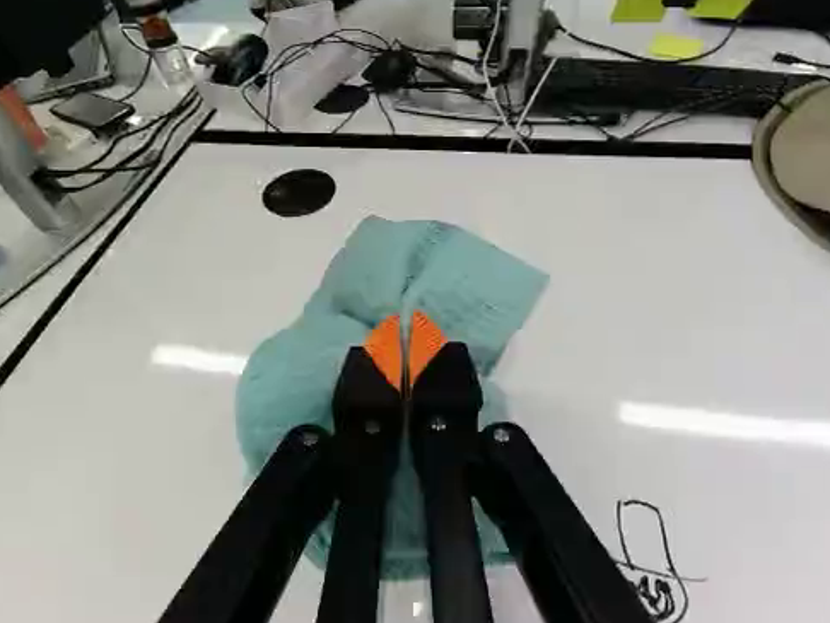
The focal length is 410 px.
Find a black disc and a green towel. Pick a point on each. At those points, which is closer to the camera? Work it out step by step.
Black disc: pixel (304, 192), depth ~ 48.4 cm
Green towel: pixel (391, 268), depth ~ 21.2 cm
Depths: 21.2 < 48.4
Closer: green towel
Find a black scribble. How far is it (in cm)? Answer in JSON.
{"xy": [661, 588], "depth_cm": 23.6}
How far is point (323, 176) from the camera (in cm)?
50.2
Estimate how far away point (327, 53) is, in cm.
61.5
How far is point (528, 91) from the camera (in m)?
0.558
